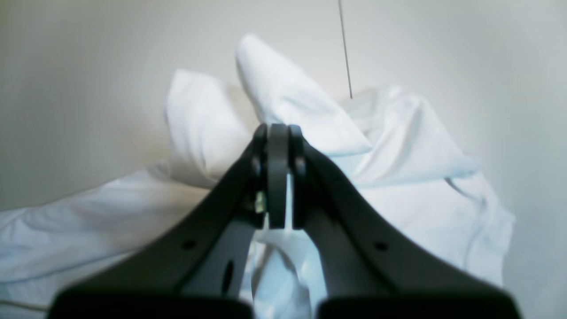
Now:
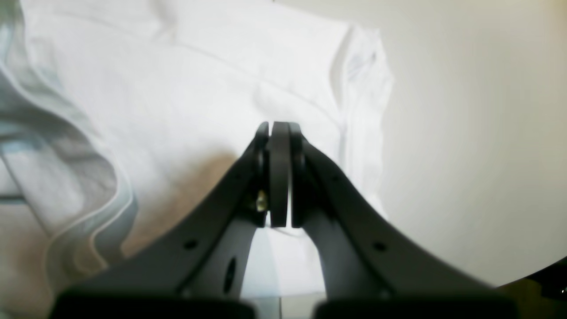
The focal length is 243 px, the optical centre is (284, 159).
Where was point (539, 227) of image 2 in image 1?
out of view
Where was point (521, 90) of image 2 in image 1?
out of view
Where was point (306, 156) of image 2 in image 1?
on the gripper
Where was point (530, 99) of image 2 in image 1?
out of view
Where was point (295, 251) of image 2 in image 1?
out of view
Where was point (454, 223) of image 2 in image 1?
out of view
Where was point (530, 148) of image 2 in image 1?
out of view
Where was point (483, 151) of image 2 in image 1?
out of view
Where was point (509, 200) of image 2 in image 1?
out of view
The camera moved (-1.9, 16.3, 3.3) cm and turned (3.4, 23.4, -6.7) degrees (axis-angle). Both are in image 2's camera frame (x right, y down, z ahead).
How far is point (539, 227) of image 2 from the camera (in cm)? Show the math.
In image 1: out of view, so can't triangulate
Depth by eye ≈ 28.2 cm
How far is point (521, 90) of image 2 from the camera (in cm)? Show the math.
In image 1: out of view, so can't triangulate
Depth by eye ≈ 29.7 cm
